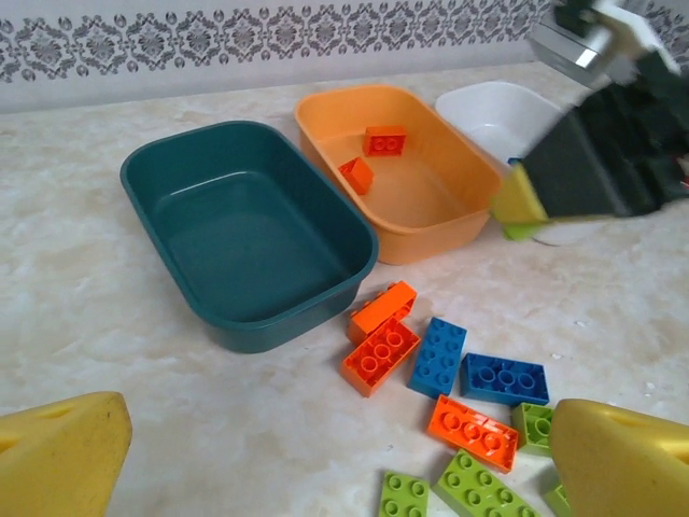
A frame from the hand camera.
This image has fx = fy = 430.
- If I'm looking through this camera, how far away is the teal tub near (152, 178)?
[a] 424 mm
[b] 661 mm
- [a] 424 mm
- If I'm looking through this camera, how far away is the orange tub near (458, 221)?
[a] 604 mm
[b] 948 mm
[c] 245 mm
[d] 385 mm
- [d] 385 mm
- If I'm looking through this camera, how far away is the spot at (324, 233)?
[a] 427 mm
[b] 671 mm
- [a] 427 mm
